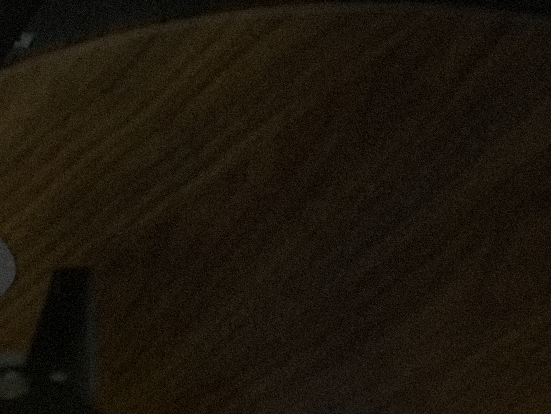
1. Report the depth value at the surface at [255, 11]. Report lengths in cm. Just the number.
33.2
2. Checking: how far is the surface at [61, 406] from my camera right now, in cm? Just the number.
11.1
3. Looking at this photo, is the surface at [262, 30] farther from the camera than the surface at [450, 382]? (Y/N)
N.
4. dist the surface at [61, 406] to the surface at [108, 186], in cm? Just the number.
25.0
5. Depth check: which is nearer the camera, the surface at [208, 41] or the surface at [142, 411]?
surface at [208, 41]
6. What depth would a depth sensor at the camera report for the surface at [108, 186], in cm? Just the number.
35.5
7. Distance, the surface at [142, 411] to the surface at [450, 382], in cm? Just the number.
14.0
